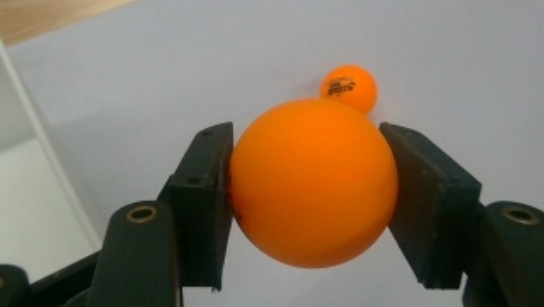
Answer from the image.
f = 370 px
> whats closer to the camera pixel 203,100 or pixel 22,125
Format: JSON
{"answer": "pixel 22,125"}
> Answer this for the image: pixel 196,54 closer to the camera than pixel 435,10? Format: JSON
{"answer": true}
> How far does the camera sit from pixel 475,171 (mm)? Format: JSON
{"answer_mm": 260}
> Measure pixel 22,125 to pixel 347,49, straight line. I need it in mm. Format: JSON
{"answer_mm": 249}
